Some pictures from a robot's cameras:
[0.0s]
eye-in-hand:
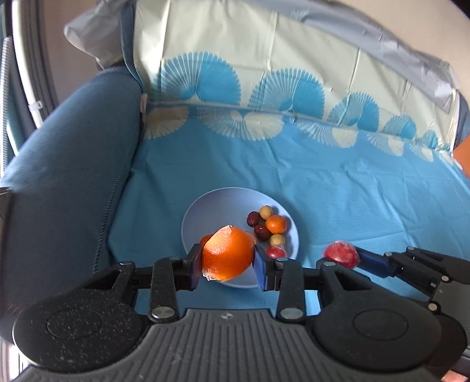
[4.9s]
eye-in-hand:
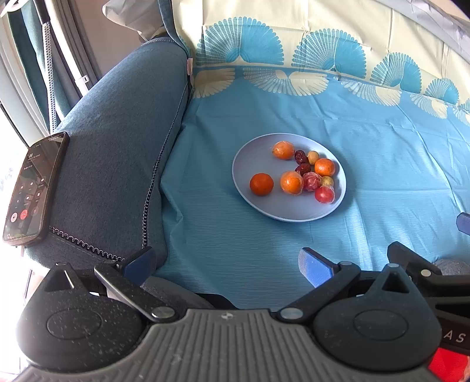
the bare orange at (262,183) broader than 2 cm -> yes
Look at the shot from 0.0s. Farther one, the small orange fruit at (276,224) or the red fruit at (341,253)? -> the small orange fruit
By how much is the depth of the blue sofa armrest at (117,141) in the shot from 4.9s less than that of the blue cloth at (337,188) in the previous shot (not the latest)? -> 22.2 cm
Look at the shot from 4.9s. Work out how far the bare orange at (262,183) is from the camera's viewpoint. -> 33.9 cm
